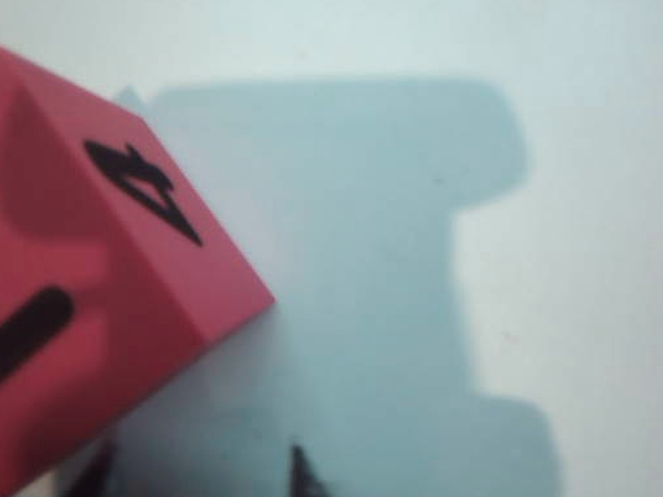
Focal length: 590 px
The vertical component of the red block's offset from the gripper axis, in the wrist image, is 3.5 centimetres up.
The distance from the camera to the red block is 8.1 centimetres.
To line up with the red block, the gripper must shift left.
